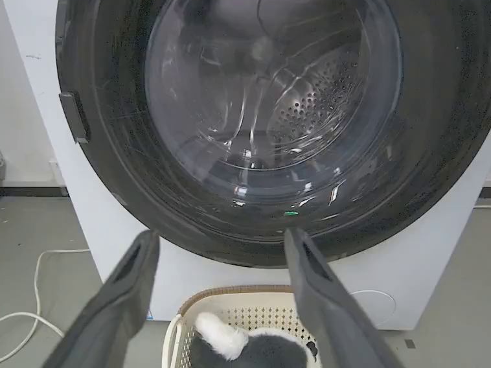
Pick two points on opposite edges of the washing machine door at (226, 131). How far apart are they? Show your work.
Physical span ≈ 47.5 cm
Edges: (71, 131), (489, 131)
Span in pixels = 489 − 71 = 418 px
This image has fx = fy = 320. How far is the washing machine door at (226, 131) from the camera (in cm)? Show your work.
Distance = focal length × physical span ÷ span in pixels = 320 × 47.5 ÷ 418 = 36.4 cm
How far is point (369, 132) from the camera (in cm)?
41.6
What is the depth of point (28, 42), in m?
0.369
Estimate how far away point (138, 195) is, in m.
0.435
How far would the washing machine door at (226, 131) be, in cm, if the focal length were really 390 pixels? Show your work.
Distance = focal length × physical span ÷ span in pixels = 390 × 47.5 ÷ 418 = 44.3 cm
